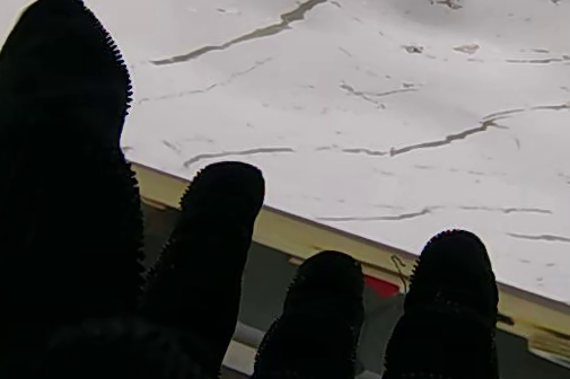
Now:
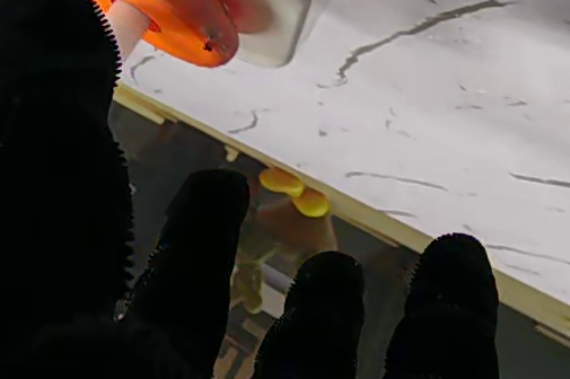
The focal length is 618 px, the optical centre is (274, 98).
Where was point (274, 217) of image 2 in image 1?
hidden
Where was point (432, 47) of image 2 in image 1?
out of view
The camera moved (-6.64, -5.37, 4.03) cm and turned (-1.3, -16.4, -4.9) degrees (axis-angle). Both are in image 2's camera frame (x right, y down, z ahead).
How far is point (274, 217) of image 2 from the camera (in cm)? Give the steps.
Match in image 1: hidden, so can't triangulate
Estimated depth ≈ 71.5 cm
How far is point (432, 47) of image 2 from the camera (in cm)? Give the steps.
Match in image 1: out of view, so can't triangulate
Estimated depth ≈ 18.7 cm
